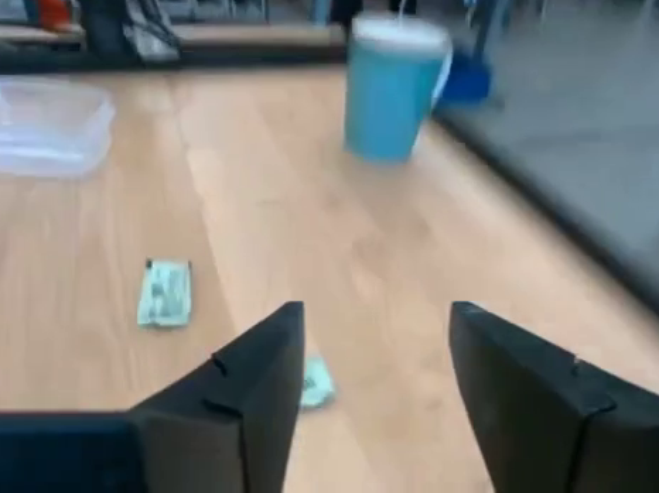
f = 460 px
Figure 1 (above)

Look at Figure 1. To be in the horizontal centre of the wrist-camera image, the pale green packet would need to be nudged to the right.
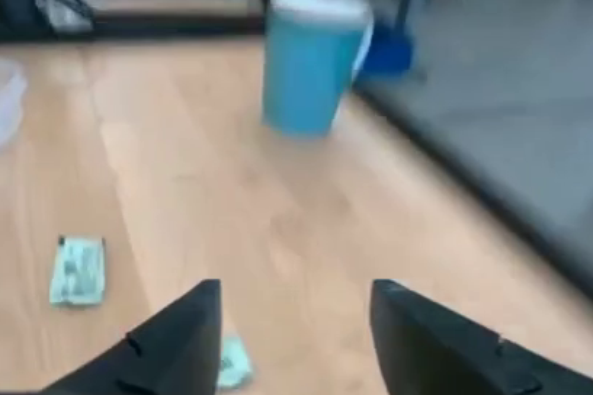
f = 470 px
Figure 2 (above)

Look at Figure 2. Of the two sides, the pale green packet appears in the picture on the left.
